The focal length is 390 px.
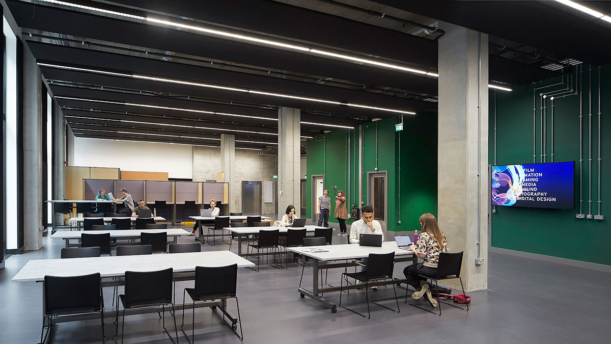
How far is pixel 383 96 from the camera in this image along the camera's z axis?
37.6 feet

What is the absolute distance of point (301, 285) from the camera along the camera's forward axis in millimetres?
6402

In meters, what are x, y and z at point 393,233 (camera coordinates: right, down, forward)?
(3.16, 2.22, 14.03)

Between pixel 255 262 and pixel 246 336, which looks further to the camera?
pixel 255 262

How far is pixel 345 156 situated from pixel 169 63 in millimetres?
9621

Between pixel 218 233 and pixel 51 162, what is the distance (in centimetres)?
693

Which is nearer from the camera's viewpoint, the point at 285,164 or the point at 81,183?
the point at 285,164

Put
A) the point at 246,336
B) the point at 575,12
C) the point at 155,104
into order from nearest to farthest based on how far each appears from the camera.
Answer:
the point at 246,336 → the point at 575,12 → the point at 155,104

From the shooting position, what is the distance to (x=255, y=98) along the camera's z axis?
11.3m

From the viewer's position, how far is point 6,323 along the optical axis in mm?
4496

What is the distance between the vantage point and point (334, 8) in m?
7.60

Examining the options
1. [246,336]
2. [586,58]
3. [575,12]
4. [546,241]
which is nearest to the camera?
[246,336]

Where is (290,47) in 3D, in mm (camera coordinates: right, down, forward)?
(-279, -2315, 7238)

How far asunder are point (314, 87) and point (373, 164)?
593cm

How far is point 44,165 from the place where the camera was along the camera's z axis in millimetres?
12297

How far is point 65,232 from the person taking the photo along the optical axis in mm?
7355

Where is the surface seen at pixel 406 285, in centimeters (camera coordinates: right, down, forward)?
(170, 191, 659)

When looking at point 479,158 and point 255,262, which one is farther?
point 255,262

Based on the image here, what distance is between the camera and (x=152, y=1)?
5.57 metres

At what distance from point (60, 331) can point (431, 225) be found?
4640 mm

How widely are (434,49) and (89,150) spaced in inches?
837

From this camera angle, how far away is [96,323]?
4.57 metres

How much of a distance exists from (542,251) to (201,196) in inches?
555
